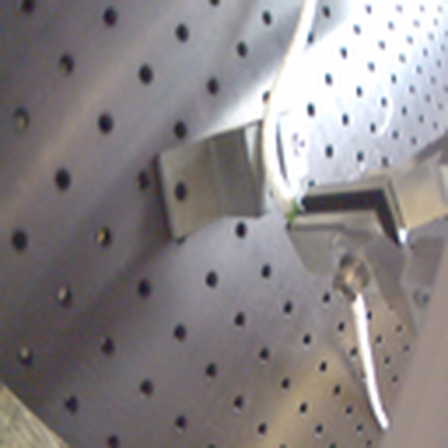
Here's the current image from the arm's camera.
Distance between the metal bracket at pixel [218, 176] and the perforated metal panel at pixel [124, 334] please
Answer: 68 millimeters
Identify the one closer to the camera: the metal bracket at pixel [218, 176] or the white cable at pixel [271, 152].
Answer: The white cable
